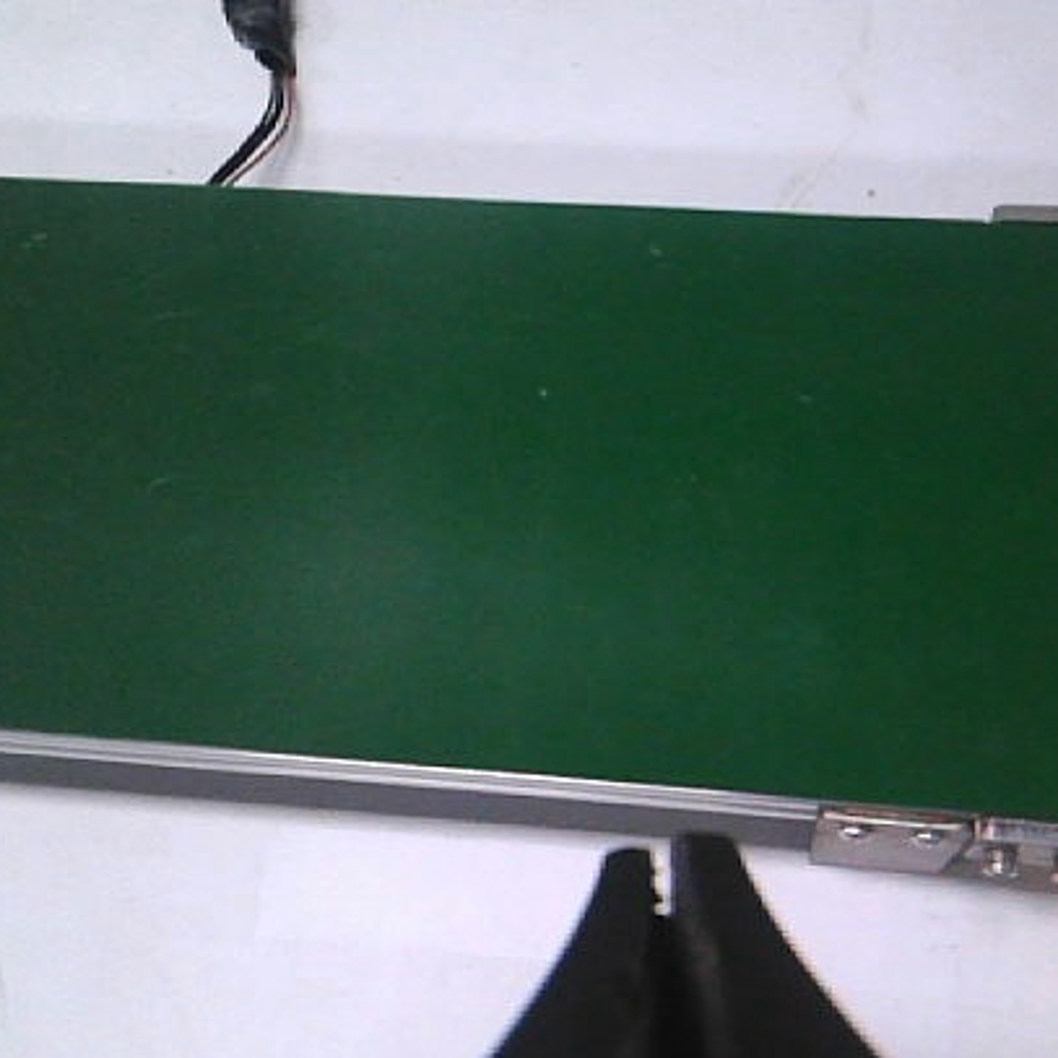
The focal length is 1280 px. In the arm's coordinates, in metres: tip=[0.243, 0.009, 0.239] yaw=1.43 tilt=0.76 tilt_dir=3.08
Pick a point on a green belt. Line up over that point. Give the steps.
Green belt: at (570, 497)
Spot straight below the gripper: (753, 1049)
Offset right in the picture: about -0.039 m
Offset up in the picture: about 0.125 m
Picture right, in the arm's axes = (cos(yaw), sin(yaw)) = (cos(1.43), sin(1.43)) = (0.140, 0.990)
Picture up, in the arm's axes = (-sin(yaw), cos(yaw)) = (-0.990, 0.140)
Move = offset right * picture right + offset up * picture up = -0.039 * (0.140, 0.990) + 0.125 * (-0.990, 0.140) = (-0.129, -0.021) m
Target = tip + move = (0.243, 0.009) + (-0.129, -0.021) = (0.114, -0.012) m
Distance to move = sqrt((-0.129)^2 + (-0.021)^2) = 0.131 m
Lined up to begin with (within 0.02 m)? 0.131 >= 0.02, so no
